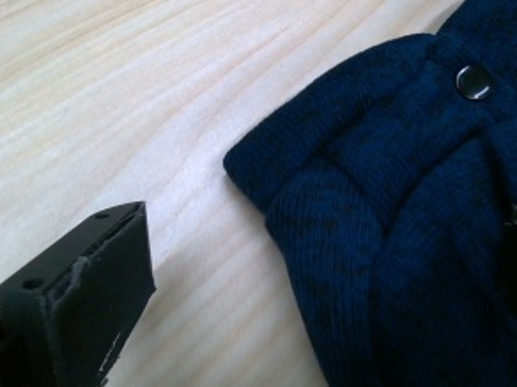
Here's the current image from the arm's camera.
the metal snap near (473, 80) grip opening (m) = 0.013
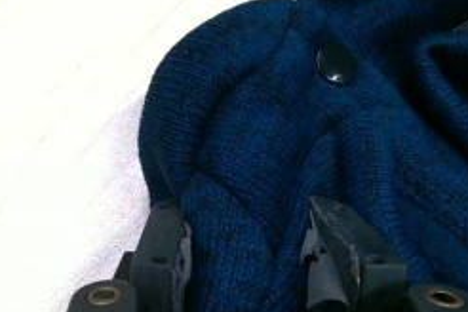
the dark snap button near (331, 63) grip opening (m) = 0.012
